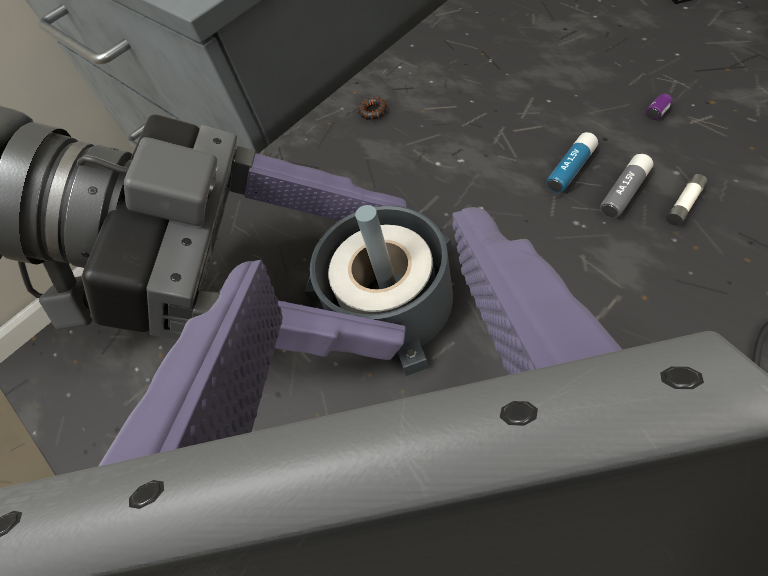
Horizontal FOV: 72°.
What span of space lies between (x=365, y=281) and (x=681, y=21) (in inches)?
13.84

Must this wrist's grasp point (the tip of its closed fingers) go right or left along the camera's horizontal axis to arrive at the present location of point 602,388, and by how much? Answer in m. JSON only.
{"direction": "right", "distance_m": 0.035}

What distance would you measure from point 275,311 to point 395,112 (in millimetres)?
304

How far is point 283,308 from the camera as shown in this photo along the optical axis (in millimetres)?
265

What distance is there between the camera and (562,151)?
0.384 metres

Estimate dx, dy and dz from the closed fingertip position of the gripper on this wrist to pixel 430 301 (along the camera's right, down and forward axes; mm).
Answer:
(32, 15, 104)

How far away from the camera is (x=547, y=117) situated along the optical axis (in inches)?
15.96

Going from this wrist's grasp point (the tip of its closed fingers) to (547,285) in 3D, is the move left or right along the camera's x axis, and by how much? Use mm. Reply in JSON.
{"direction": "right", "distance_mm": 43}

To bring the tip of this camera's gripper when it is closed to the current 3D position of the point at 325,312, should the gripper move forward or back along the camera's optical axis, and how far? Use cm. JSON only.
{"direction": "forward", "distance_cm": 8.8}

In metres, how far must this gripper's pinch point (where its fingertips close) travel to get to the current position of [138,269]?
0.117

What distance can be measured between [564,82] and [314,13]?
0.250m

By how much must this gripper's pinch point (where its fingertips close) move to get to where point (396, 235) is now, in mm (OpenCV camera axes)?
(14, -24, 134)

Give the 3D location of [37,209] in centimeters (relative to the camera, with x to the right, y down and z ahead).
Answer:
(-15.8, -3.6, 24.1)

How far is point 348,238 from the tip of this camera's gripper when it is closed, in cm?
14.2

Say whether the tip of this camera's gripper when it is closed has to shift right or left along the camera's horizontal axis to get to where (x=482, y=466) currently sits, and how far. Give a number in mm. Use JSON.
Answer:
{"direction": "right", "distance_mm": 18}

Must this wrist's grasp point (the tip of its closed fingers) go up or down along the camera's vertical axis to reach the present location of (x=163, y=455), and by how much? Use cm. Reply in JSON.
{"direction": "down", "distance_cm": 3.2}

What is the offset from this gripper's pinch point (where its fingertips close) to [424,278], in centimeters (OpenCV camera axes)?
(3.0, 0.2, 11.3)

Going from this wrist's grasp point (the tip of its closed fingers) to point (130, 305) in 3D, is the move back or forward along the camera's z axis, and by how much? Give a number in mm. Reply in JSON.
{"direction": "forward", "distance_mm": 61}

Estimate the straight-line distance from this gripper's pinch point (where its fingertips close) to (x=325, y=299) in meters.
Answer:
0.111

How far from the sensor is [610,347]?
0.092 metres
